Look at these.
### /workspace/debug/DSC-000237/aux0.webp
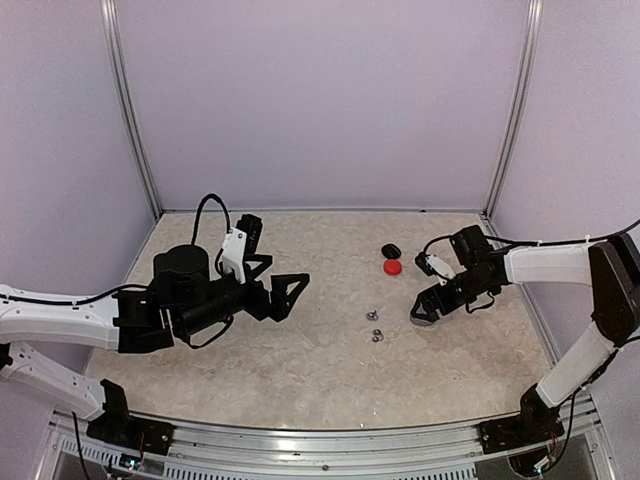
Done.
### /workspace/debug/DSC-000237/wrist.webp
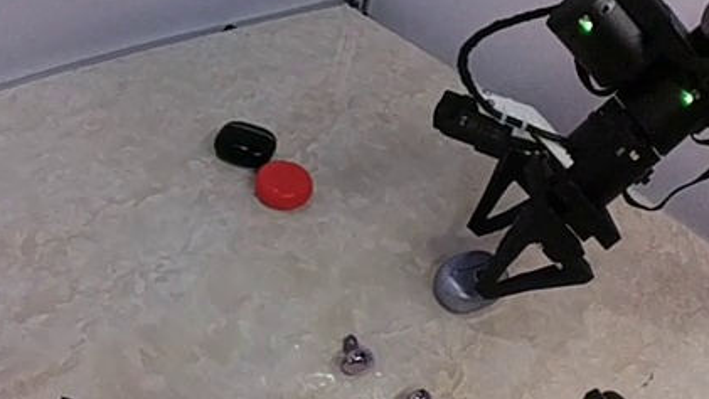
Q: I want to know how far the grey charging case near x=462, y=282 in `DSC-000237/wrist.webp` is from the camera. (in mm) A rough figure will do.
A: Approximately 433 mm
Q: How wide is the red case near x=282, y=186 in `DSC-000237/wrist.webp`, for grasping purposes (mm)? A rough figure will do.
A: Approximately 48 mm
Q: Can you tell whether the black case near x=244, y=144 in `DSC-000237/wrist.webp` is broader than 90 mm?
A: No
